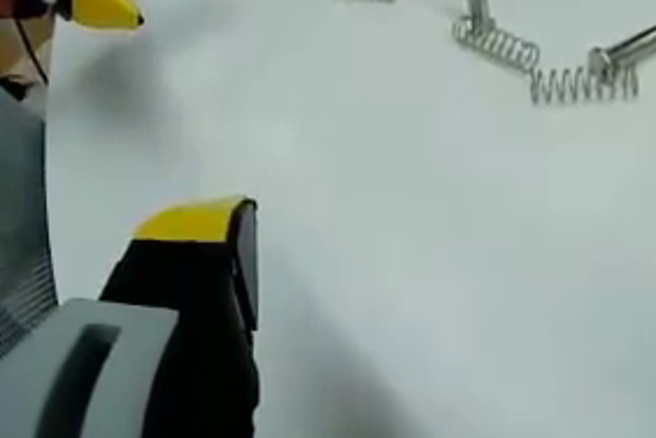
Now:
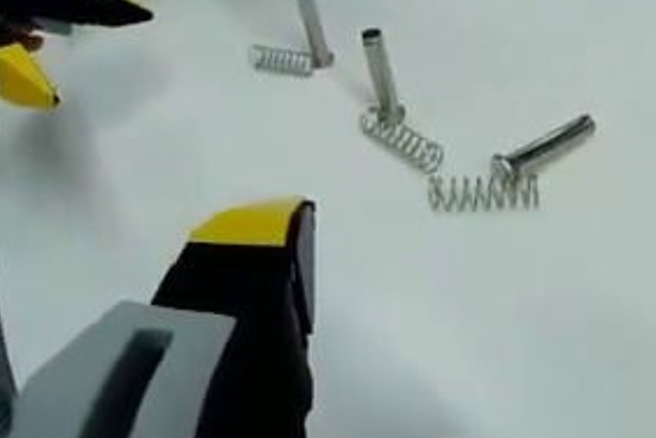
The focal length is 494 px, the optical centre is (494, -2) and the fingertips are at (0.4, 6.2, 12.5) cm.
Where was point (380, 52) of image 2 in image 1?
out of view
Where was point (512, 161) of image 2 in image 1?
[611, 53]
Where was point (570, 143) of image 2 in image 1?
out of view
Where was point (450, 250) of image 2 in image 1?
[551, 138]
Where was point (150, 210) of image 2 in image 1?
[224, 129]
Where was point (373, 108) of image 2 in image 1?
[465, 17]
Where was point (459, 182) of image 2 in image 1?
[559, 75]
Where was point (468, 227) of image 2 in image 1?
[566, 117]
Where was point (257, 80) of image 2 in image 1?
[338, 7]
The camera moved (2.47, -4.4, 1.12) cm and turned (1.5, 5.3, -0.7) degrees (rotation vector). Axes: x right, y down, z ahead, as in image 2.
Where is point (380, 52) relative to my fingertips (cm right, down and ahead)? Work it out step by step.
In image 1: out of view, so can't triangulate
Estimated depth ≈ 25.3 cm
Right of the camera ≈ -6.0 cm
Down from the camera ≈ 2.8 cm
From the fingertips = (right, down, depth) - fingertips = (-6.0, 2.8, 25.3) - (0.4, 6.2, 12.5) = (-6.4, -3.4, 12.8) cm
Between the fingers? no
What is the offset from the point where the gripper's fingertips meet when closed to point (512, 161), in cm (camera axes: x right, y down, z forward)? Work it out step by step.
In image 1: (611, 53)
Lens distortion: small
Without the rotation = (611, 53) rotated by (-1.5, -5.3, 0.7) degrees = (563, 66)
Parallax in y = 66 - 161 = -95 px
Pixels from centre = 66 - (-2) = 68 px
Depth = (focal length × move down - pixels from centre × move ahead) / parallax = (494 × (-4.4) - 68 × 1.12) / (-95) = (-2173.6 - 76.16) / (-95) = -2249.76 / (-95) = 23.7 cm
Right of the camera ≈ 0.9 cm
Down from the camera ≈ 8.1 cm
From the fingertips = (right, down, depth) - fingertips = (0.9, 8.1, 23.7) - (0.4, 6.2, 12.5) = (0.5, 1.9, 11.2) cm
Between the fingers? no
